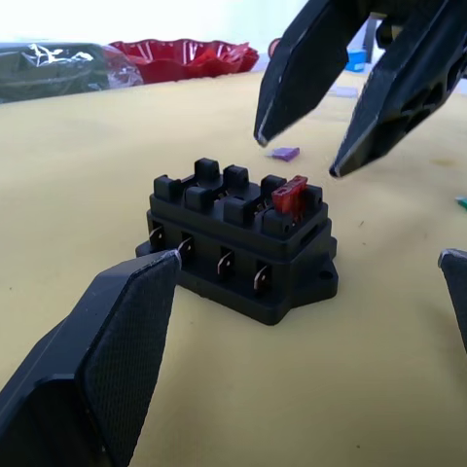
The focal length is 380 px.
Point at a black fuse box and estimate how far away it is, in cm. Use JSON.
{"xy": [258, 257], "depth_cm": 12.8}
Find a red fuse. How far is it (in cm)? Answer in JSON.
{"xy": [288, 195], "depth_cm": 12.7}
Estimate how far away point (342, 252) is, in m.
0.164
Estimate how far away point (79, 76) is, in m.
0.437
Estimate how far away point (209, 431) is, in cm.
9.3
